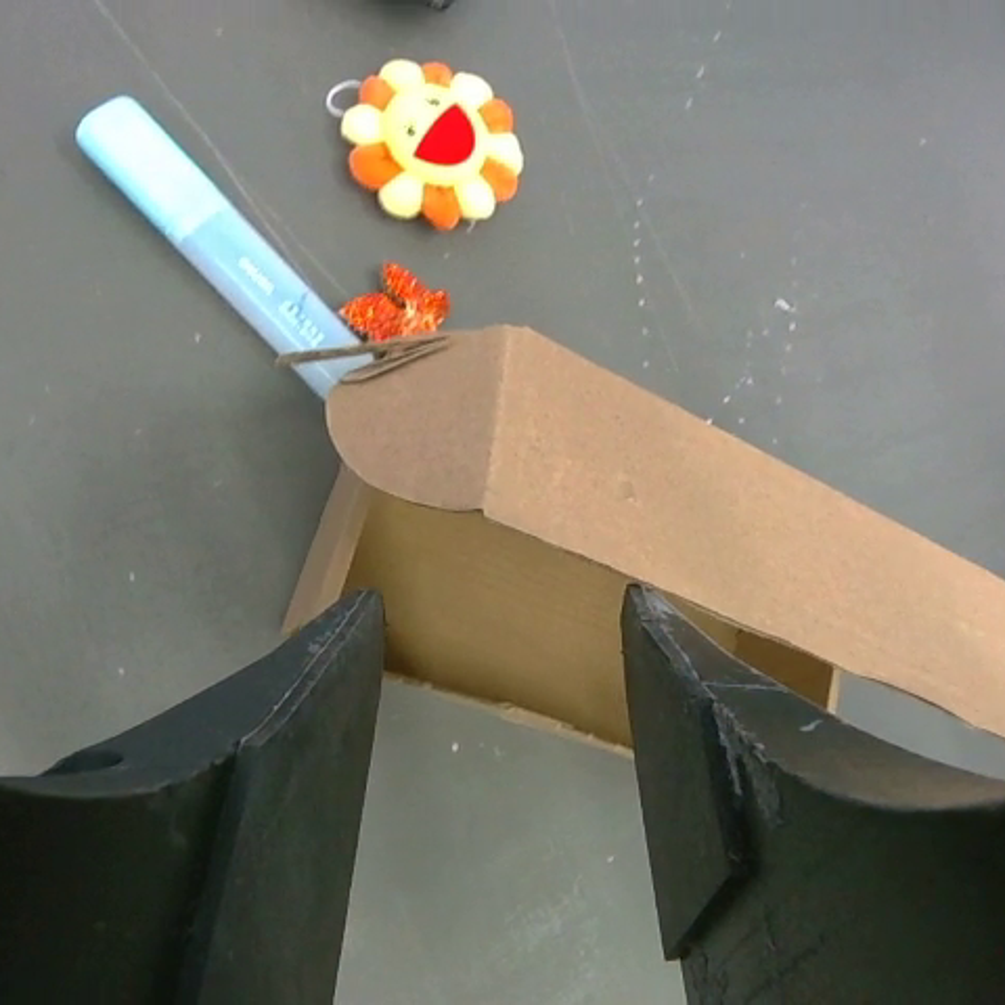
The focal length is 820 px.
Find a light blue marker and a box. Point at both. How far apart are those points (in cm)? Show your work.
Light blue marker: at (118, 135), depth ≈ 25.2 cm
Box: at (514, 482), depth ≈ 14.2 cm
Offset across the image ≈ 16.4 cm
Depth offset = 25.2 - 14.2 = 11.0 cm
Straight-line distance = √(offset across the image² + depth offset²) = √(16.4² + 11.0²) = 19.7 cm
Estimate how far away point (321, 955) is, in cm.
10.3
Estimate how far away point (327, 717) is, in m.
0.105
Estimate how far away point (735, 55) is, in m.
0.409
